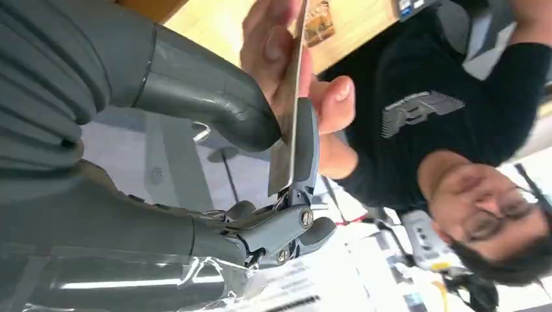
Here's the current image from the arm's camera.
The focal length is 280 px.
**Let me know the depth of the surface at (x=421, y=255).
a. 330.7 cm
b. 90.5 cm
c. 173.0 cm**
c. 173.0 cm

